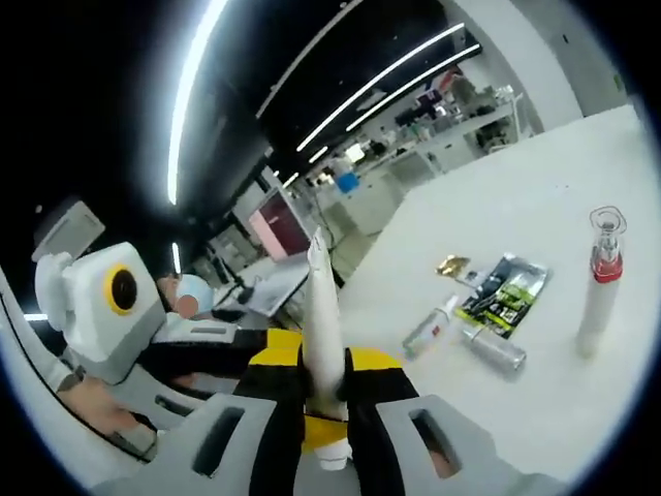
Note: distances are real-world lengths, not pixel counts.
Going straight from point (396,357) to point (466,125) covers 116.7 in.
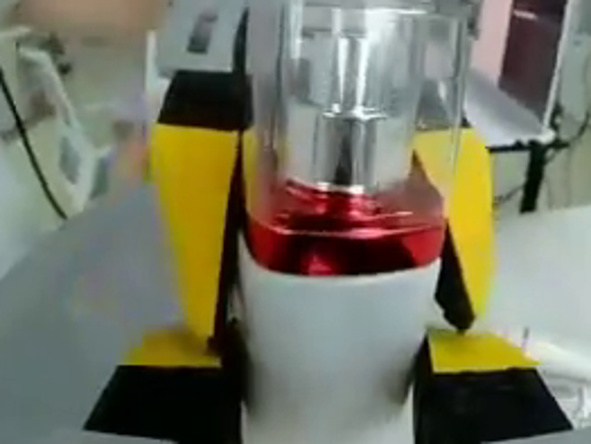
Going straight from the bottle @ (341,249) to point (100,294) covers 10.8 in.
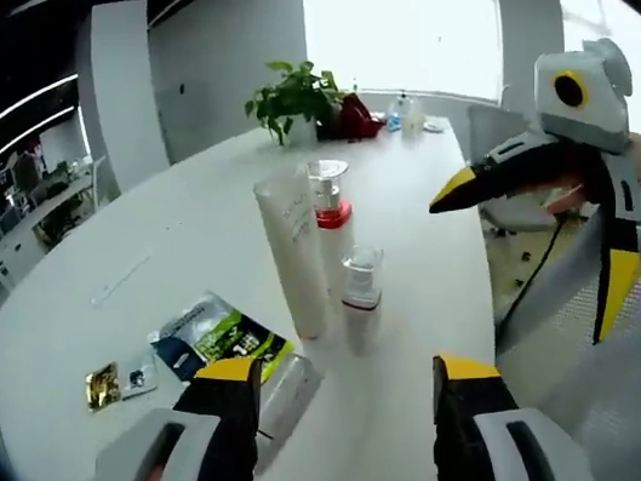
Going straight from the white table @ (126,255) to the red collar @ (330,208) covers 19.1 in.
